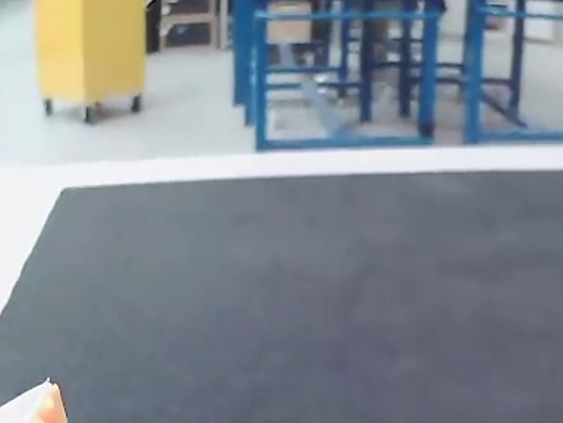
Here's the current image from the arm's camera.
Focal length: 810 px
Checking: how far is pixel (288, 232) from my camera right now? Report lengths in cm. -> About 81.2 cm.
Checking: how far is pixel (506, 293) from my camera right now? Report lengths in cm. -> About 67.1 cm.
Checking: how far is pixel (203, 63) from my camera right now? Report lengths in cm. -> About 555.4 cm.
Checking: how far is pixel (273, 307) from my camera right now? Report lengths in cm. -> About 65.4 cm.
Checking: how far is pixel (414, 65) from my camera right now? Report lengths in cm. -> About 437.4 cm.
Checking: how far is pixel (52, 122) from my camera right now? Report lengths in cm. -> About 412.1 cm.
